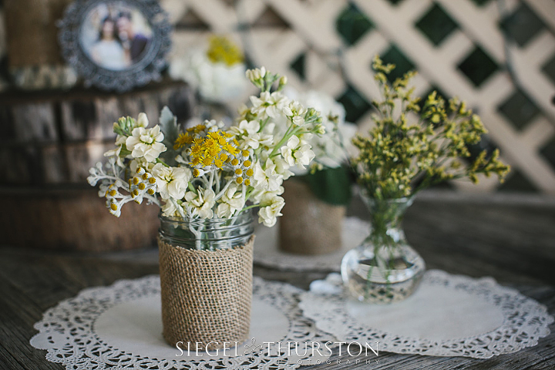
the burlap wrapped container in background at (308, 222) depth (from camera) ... 105 cm
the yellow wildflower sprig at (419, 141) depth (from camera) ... 81 cm
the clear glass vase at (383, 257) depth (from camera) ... 86 cm
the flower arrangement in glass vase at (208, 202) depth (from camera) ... 74 cm
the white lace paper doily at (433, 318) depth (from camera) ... 85 cm
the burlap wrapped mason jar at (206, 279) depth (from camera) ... 76 cm
